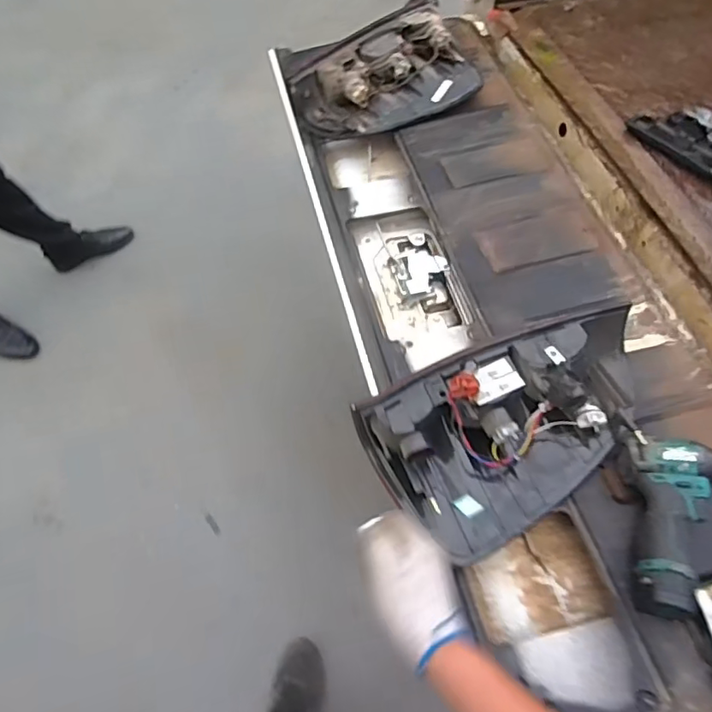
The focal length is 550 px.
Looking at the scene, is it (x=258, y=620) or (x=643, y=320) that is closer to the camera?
(x=643, y=320)

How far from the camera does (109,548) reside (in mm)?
1392

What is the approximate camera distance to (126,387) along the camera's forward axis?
5.283 feet

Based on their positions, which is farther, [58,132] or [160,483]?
[58,132]

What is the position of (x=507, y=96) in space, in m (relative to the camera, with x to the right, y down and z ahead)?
(0.304, -0.529, 1.109)

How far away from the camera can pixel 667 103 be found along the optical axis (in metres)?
1.10

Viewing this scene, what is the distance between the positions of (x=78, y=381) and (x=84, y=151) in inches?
48.88

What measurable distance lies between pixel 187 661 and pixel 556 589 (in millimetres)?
990

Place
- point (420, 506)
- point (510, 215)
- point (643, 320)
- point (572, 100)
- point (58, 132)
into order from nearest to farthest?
1. point (420, 506)
2. point (643, 320)
3. point (510, 215)
4. point (572, 100)
5. point (58, 132)

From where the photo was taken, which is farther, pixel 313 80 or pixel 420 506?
pixel 313 80

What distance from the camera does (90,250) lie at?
179.4cm

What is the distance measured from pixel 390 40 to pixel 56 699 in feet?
5.36

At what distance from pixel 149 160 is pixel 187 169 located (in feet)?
0.59

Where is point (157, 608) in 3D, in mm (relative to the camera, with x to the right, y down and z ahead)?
(-487, 613, 1373)

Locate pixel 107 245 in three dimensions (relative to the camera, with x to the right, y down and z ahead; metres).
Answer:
(-0.853, -0.383, 1.831)

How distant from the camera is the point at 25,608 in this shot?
132.7cm

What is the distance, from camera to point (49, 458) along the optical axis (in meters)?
1.40

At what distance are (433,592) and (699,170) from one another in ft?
2.93

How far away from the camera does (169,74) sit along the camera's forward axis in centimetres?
249.2

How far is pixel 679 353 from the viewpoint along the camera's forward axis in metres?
0.83

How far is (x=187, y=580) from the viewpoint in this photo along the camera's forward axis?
4.566 feet

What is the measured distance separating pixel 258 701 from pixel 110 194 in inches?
72.64

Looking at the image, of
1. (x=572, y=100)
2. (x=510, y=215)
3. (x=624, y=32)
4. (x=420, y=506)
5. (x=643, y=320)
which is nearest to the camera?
(x=420, y=506)
